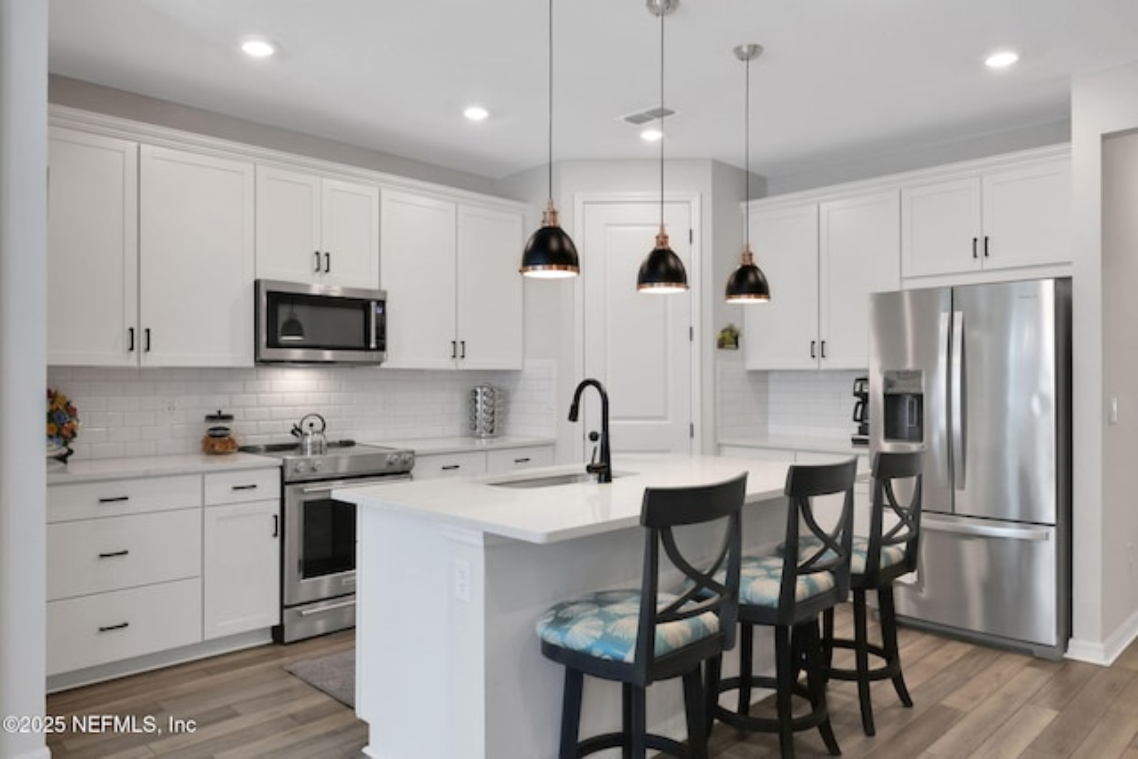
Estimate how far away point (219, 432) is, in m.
4.21
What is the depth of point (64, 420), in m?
3.57
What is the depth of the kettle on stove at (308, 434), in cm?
466.4
